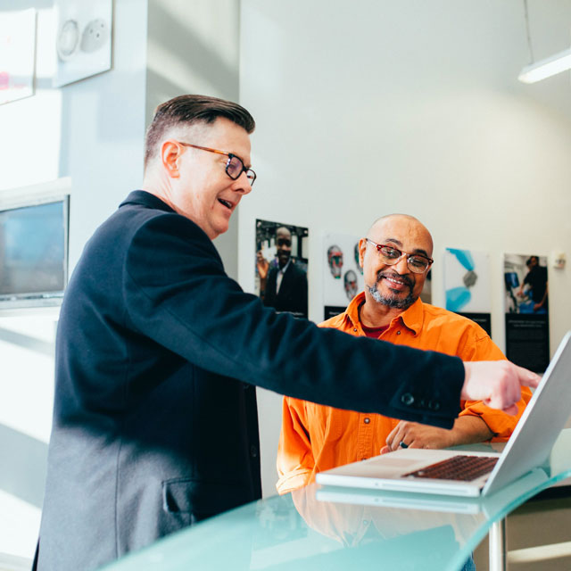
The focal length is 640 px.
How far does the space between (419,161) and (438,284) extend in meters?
0.89

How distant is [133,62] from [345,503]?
8.51 feet

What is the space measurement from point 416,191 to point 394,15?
1.25 meters

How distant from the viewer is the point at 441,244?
15.3 feet

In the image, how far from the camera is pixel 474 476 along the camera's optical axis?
1088 mm

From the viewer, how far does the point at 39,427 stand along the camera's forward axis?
3.28 m

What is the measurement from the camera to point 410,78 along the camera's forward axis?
4602mm

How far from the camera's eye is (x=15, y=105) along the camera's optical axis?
3.59 m

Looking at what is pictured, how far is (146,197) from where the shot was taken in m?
1.25

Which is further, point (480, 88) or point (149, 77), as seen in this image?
point (480, 88)

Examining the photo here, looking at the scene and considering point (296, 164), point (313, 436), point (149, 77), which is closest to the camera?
point (313, 436)

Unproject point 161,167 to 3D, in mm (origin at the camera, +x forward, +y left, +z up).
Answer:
(1359, 263, 249)

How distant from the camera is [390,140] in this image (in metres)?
4.43

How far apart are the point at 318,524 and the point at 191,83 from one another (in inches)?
105

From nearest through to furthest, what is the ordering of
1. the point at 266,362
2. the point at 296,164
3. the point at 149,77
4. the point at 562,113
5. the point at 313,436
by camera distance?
the point at 266,362 → the point at 313,436 → the point at 149,77 → the point at 296,164 → the point at 562,113

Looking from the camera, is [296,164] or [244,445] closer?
[244,445]

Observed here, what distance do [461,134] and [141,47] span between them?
2778 mm

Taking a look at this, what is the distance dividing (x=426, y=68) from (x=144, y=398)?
166 inches

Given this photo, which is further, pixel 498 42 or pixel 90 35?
pixel 498 42

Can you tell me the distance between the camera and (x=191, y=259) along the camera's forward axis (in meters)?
1.04

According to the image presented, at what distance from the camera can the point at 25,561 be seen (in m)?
3.21

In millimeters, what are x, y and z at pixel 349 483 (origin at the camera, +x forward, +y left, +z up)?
(1094, -108, -335)

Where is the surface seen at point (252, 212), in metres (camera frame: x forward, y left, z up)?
(3.63, 0.18, 0.41)
